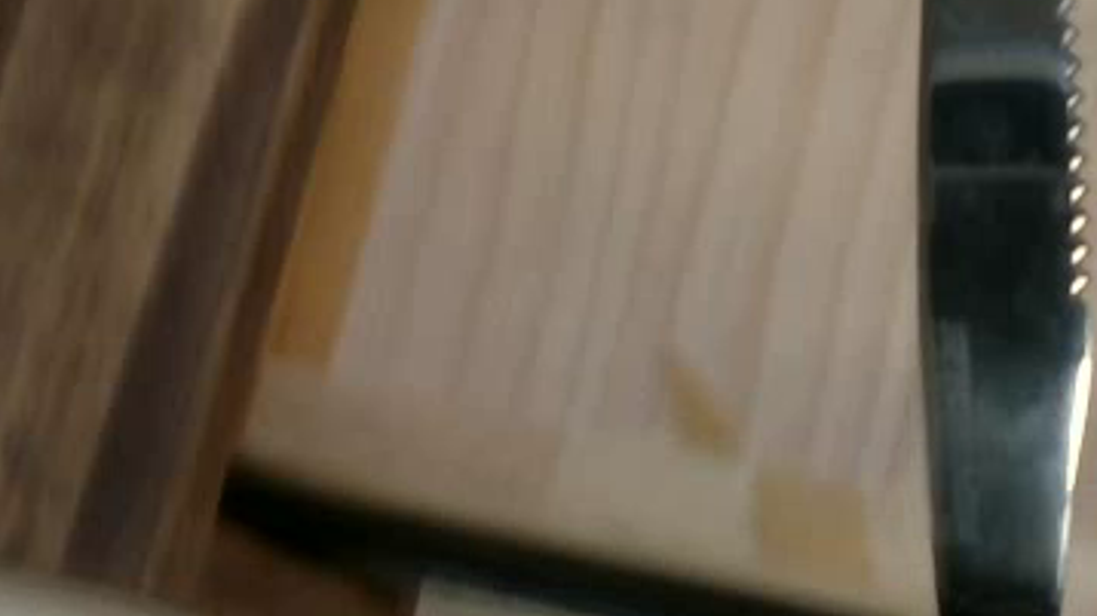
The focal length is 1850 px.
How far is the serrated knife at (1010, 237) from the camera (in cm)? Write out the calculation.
Actual span ≈ 1.4 cm
Edges: (920, 237), (1083, 237)
Apparent span = 1083 − 920 = 163 px
Distance = focal length × actual span / apparent span = 1850 × 1.4 / 163 = 15.9 cm
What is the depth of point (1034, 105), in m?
0.158
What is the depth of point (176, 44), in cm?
30.2
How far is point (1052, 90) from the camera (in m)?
0.158
